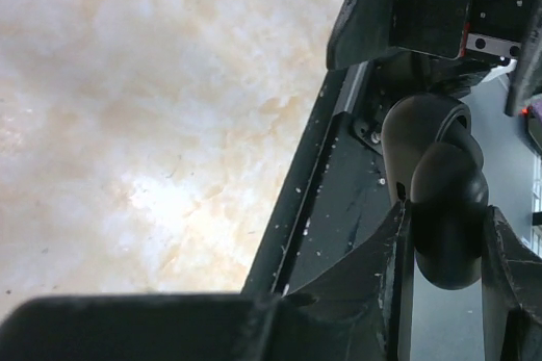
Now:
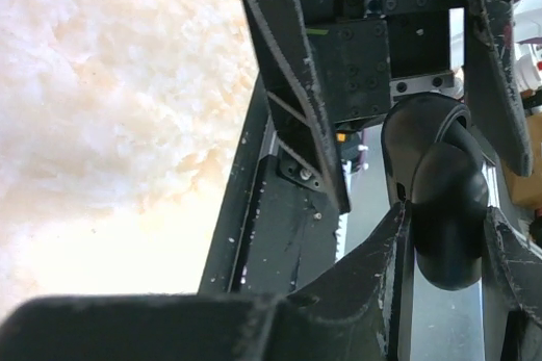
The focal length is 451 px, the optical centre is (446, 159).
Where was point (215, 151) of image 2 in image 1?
[296, 99]
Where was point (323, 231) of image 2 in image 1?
[383, 197]
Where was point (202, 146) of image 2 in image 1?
[285, 91]
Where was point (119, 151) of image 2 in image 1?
[211, 82]
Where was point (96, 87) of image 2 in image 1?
[198, 16]
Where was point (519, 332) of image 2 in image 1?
on the gripper
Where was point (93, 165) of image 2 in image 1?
[186, 92]
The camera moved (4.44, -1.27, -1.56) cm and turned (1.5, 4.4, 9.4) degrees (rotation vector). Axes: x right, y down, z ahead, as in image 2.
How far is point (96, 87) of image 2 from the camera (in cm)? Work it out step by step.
Same point in image 1: (198, 16)
Lens distortion: too large to triangulate
Depth ≈ 38.5 cm
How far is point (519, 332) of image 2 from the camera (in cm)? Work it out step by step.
Same point in image 1: it moves with the camera, so can't triangulate
Depth ≈ 6.7 cm
